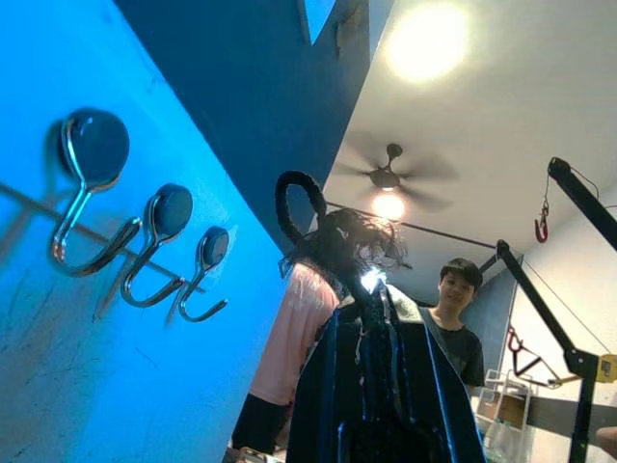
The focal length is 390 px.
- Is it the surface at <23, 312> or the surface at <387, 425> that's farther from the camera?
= surface at <23, 312>
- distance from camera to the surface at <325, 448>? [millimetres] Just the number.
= 67
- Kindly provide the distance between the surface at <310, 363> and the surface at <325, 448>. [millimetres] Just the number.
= 20
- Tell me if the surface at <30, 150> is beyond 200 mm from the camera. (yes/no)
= No
